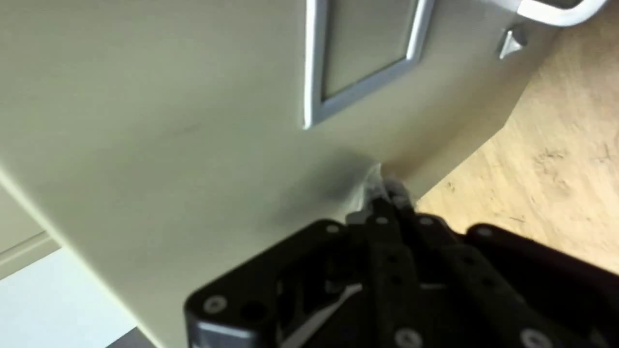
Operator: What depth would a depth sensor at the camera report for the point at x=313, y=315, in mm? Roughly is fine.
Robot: 114 millimeters
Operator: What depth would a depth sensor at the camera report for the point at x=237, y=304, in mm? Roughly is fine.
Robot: 87 millimeters
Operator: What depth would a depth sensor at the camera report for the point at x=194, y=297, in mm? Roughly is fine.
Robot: 89 millimeters
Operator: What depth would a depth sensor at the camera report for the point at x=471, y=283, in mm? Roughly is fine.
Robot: 88 millimeters
